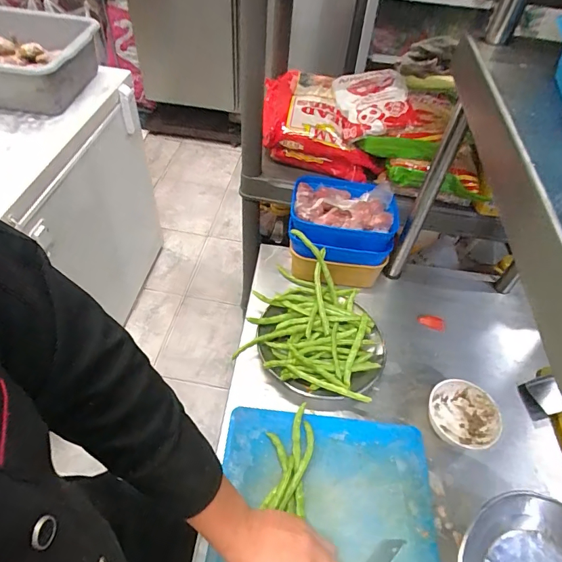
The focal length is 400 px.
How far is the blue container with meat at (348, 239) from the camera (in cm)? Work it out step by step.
Edges: (288, 221), (399, 221)
Actual size ≈ 21.9 cm
Apparent size = 399 − 288 = 111 px
Distance from the camera = focal length × actual size / apparent size = 400 × 21.9 / 111 = 78.9 cm
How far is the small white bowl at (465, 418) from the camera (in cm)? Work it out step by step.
Edges: (428, 415), (501, 415)
Actual size ≈ 11.7 cm
Apparent size = 501 − 428 = 73 px
Distance from the camera = focal length × actual size / apparent size = 400 × 11.7 / 73 = 64.1 cm
